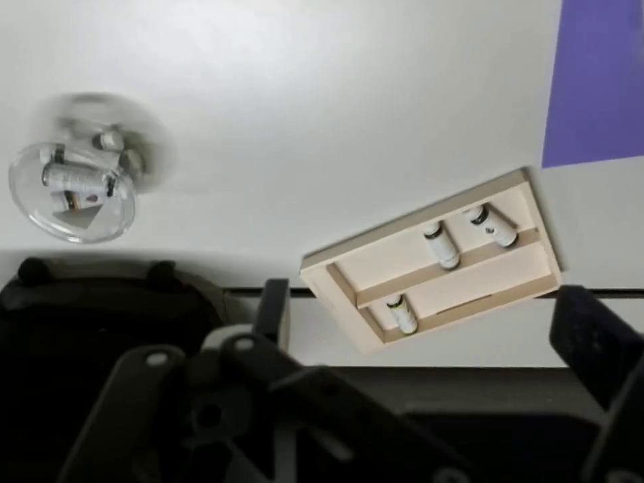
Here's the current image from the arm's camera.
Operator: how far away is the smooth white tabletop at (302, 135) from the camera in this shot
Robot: 520 millimetres
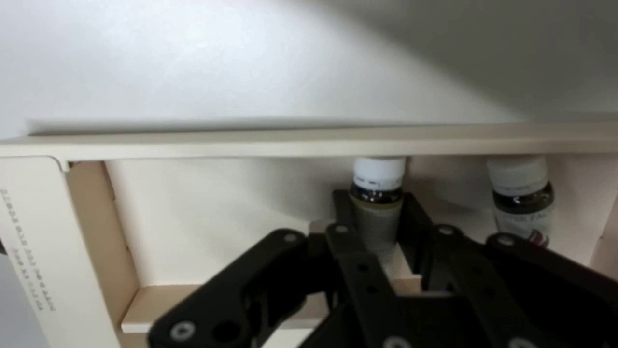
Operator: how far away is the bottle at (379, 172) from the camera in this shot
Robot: 146 millimetres
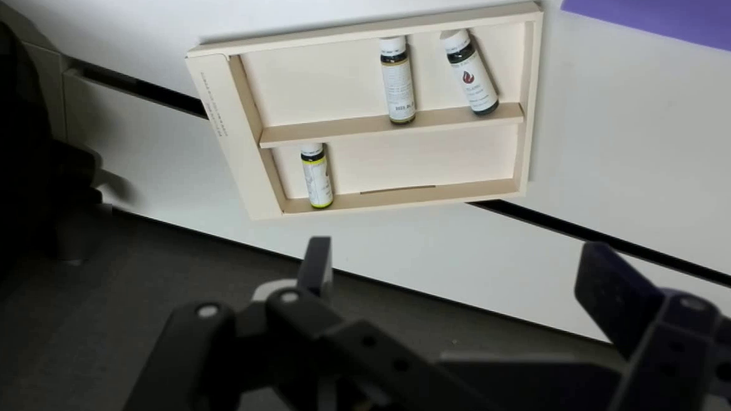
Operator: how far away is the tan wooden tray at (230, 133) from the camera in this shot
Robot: 421 millimetres
